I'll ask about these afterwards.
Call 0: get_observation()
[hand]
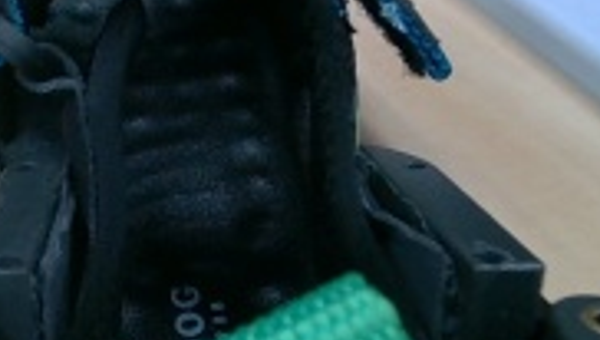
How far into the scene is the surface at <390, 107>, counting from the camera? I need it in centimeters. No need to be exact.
19 centimeters.
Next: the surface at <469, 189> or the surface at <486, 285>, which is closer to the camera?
The surface at <486, 285>.
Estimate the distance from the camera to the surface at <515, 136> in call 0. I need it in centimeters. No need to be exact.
19 centimeters.
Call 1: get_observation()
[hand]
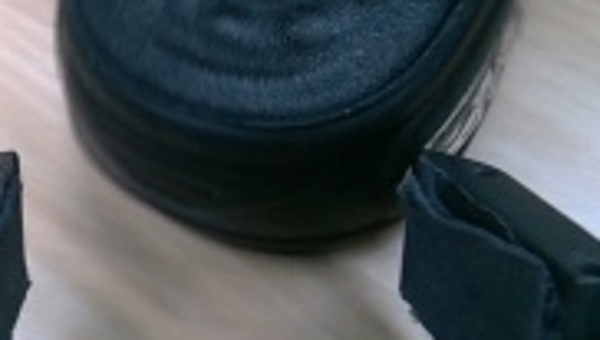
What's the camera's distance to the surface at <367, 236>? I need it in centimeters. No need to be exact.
12 centimeters.
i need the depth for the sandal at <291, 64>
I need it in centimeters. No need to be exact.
9 centimeters.
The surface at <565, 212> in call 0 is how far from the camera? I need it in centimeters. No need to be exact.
18 centimeters.
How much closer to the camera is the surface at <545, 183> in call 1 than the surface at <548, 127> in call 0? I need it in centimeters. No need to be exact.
6 centimeters.
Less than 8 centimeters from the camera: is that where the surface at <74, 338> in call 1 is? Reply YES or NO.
NO.
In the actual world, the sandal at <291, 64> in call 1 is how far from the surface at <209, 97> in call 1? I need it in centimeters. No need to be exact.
1 centimeter.
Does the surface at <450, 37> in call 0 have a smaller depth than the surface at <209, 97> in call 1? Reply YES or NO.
NO.
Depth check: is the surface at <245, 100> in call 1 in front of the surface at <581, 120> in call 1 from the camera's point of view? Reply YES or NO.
YES.
